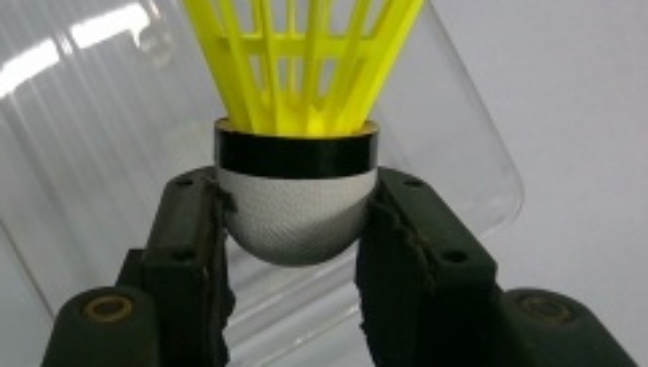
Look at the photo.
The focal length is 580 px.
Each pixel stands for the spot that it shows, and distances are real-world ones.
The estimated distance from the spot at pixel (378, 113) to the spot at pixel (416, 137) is 2 centimeters.
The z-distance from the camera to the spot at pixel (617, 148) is 31 centimeters.
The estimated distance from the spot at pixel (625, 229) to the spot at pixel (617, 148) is 4 centimeters.
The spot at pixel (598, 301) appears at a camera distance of 30 centimeters.
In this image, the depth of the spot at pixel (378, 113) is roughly 28 centimeters.
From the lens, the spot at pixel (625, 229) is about 31 centimeters away.
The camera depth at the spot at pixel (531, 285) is 29 centimeters.
